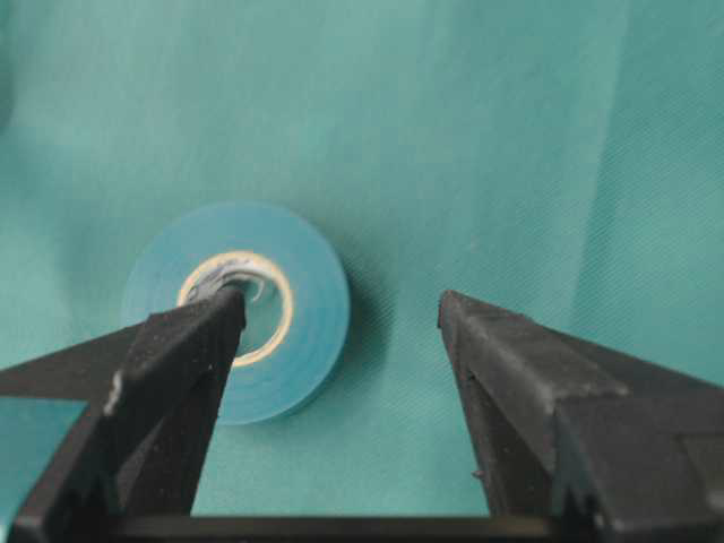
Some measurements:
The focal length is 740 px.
what depth is pixel (411,457) at
Report lengths in mm. It's about 234 mm away.
what depth is pixel (203,167) at
Report lengths in mm. It's about 264 mm away.
what depth is pixel (678,391) at
Report lengths in mm. It's about 91 mm away.
